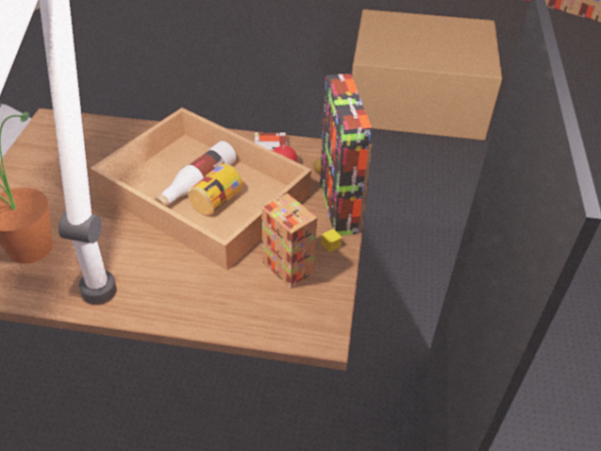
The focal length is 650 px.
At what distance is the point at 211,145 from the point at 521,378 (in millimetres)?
914

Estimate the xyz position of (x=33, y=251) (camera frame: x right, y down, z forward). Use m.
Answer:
(-0.551, 0.053, 1.328)

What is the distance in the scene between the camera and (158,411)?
2090mm

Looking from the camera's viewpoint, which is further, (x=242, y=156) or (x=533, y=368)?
(x=533, y=368)

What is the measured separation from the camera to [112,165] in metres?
1.505

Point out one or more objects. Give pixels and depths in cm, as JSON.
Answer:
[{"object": "can", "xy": [215, 189], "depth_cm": 143.1}, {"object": "box", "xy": [343, 153], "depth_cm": 127.3}, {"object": "cube", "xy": [331, 241], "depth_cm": 138.1}, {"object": "bottle", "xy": [197, 172], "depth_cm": 148.8}]

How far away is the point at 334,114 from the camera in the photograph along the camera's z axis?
131.1 centimetres

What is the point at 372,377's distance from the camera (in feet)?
7.239

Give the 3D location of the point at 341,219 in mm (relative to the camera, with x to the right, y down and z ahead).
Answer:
(87, -13, 1399)

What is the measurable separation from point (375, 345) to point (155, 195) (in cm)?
111.1

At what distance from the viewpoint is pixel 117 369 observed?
2.199 meters

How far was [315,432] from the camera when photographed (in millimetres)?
2057

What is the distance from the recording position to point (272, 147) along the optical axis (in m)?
1.612

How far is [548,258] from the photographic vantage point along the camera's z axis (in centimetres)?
101.6

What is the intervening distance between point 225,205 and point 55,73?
56.4 centimetres

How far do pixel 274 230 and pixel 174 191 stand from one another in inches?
12.48
